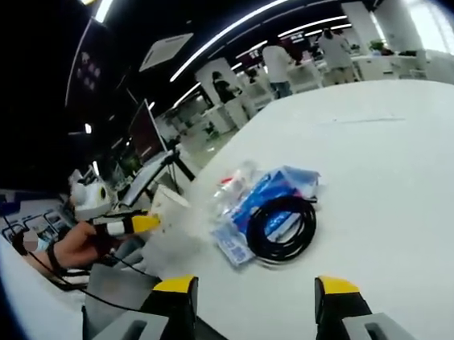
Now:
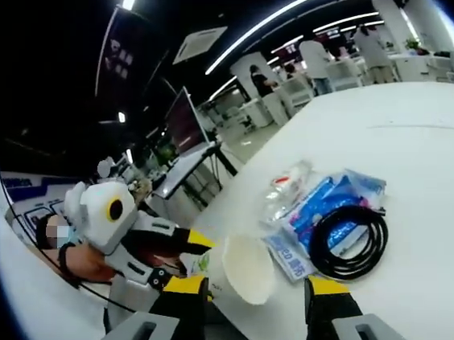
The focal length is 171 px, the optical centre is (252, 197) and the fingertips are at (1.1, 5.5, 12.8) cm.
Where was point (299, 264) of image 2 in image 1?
[240, 251]
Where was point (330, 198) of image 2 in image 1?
[266, 191]
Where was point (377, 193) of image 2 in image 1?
[310, 184]
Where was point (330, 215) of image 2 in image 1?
[264, 207]
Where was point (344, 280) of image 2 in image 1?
[278, 261]
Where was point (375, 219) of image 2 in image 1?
[306, 206]
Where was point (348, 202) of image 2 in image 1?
[283, 193]
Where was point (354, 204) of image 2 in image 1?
[288, 195]
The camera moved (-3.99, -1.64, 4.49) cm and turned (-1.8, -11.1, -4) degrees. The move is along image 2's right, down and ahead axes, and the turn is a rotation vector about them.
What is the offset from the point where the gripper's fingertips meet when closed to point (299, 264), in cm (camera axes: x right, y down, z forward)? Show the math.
In image 1: (240, 251)
Lens distortion: too large to triangulate
Estimated depth: about 22.2 cm
Right of the camera: about 6.6 cm
Down from the camera: about 9.5 cm
Offset = (right, down, depth) - fingertips = (6.6, 9.5, 22.2) - (1.1, 5.5, 12.8) = (5.5, 4.0, 9.4) cm
Between the fingers? no
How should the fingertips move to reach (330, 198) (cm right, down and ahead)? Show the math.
In image 1: (266, 191)
Lens distortion: too large to triangulate
Estimated depth: about 25.4 cm
Right of the camera: about 12.5 cm
Down from the camera: about 0.0 cm
Offset = (right, down, depth) - fingertips = (12.5, 0.0, 25.4) - (1.1, 5.5, 12.8) = (11.4, -5.5, 12.6) cm
Between the fingers? no
